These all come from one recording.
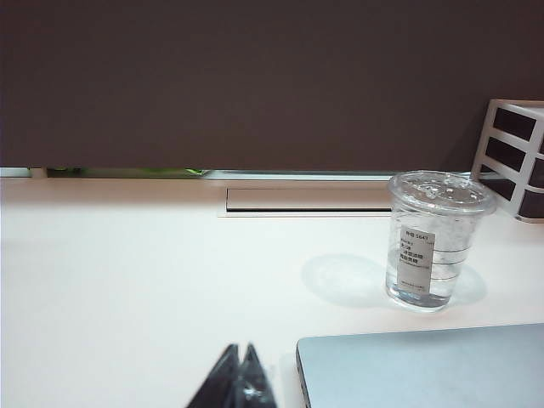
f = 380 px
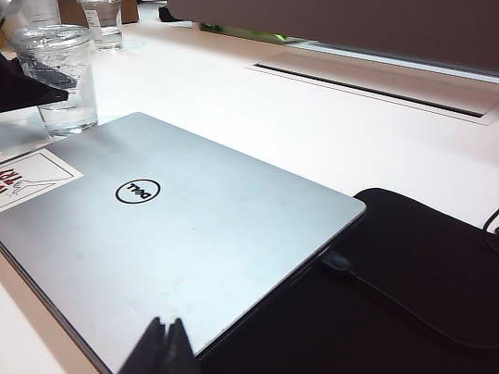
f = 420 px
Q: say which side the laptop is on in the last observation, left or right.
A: Left
